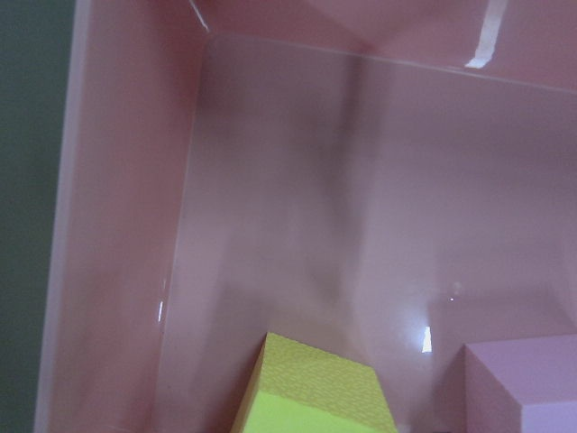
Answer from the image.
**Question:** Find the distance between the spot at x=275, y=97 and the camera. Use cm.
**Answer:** around 23.8 cm

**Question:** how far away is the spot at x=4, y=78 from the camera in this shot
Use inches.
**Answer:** around 9.4 in

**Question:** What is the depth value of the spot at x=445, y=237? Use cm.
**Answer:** around 24.5 cm

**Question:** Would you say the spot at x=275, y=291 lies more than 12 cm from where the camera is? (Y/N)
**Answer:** Y

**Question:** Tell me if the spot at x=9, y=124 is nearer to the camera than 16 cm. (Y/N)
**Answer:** N

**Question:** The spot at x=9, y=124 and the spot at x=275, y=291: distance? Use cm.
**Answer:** around 18.1 cm

